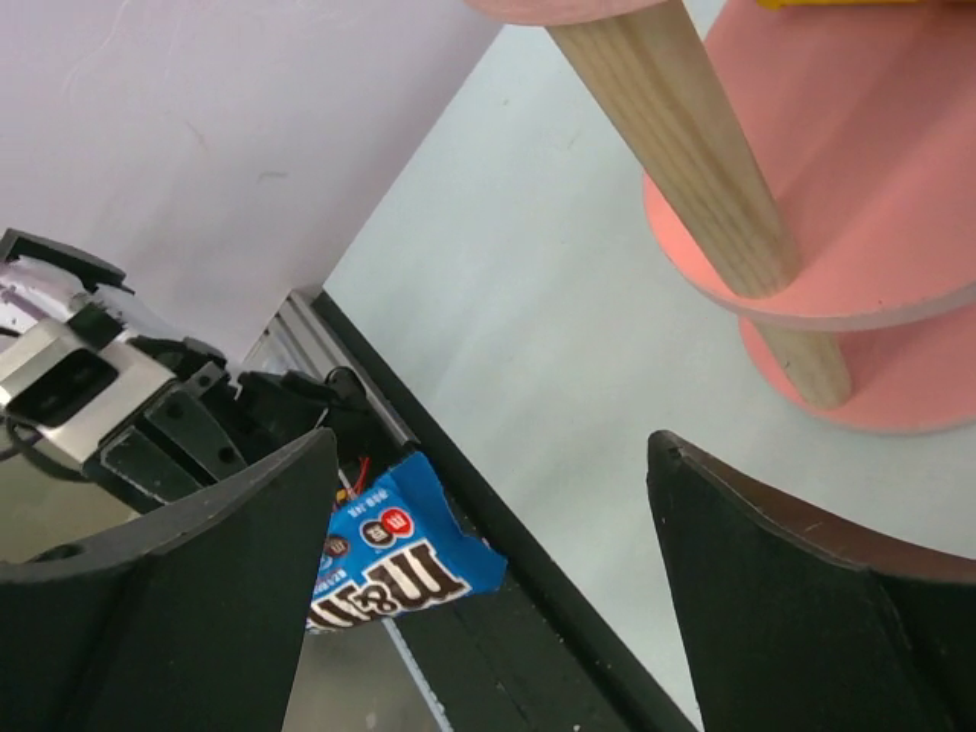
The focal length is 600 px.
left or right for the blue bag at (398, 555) Left.
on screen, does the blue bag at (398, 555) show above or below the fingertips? Below.
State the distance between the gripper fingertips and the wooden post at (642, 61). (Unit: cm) ~9.9 centimetres.
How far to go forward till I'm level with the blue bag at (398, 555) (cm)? ~0.6 centimetres.
